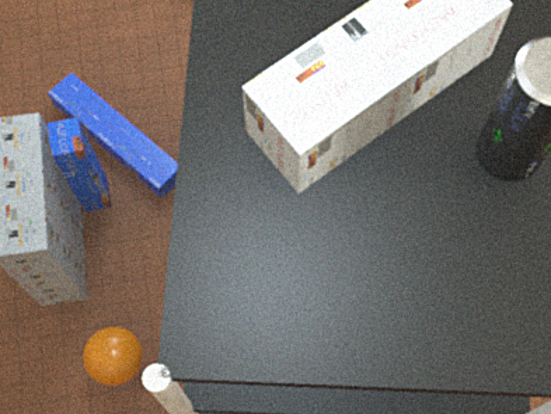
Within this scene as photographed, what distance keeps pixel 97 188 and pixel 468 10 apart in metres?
0.63

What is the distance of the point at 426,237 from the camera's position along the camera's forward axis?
660 millimetres

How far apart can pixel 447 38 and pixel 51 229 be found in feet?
1.79

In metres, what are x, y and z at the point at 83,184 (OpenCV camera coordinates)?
(-0.246, -0.029, 1.120)

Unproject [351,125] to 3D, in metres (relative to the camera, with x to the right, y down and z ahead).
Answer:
(0.055, -0.059, 0.629)

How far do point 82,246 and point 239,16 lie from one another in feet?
1.75

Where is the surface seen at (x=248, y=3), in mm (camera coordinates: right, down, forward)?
(-22, -172, 738)

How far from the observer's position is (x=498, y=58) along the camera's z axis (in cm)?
71.7

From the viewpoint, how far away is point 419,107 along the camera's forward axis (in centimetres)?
70.1

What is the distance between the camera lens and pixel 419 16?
64.5 centimetres

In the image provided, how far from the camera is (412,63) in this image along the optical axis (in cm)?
63.1

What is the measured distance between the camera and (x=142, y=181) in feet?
3.99

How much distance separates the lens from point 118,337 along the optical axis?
107.4cm

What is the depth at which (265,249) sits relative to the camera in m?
0.66

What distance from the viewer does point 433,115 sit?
0.70 meters
